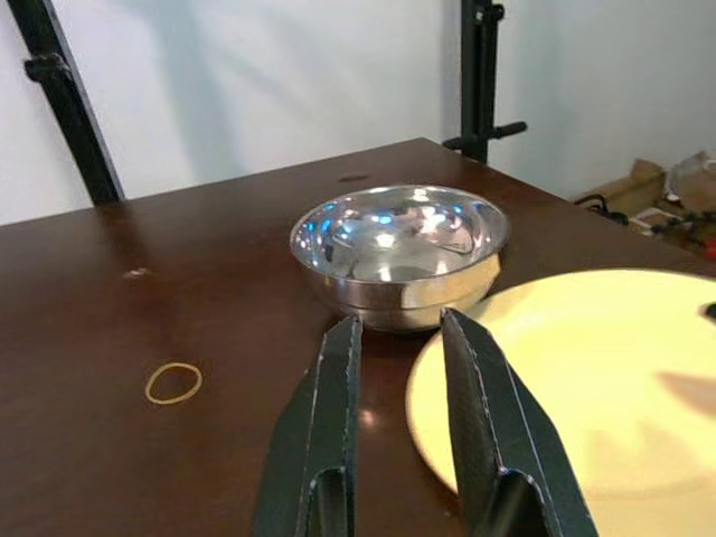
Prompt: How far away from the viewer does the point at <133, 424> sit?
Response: 29.3 centimeters.

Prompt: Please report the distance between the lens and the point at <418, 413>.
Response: 24.9 centimeters.

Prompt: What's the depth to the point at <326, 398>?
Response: 7.7 centimeters.

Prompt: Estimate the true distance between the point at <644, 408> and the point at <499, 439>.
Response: 23.9 centimeters.

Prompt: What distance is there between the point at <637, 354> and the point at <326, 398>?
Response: 28.5 centimeters.

